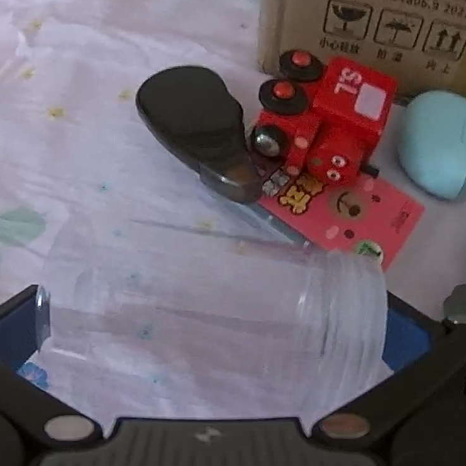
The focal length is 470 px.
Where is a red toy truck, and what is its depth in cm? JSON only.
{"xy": [322, 118], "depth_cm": 16.8}
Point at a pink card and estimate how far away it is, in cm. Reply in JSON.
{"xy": [364, 217], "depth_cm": 17.2}
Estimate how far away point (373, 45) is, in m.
0.20
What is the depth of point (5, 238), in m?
0.17
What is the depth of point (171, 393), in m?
0.14
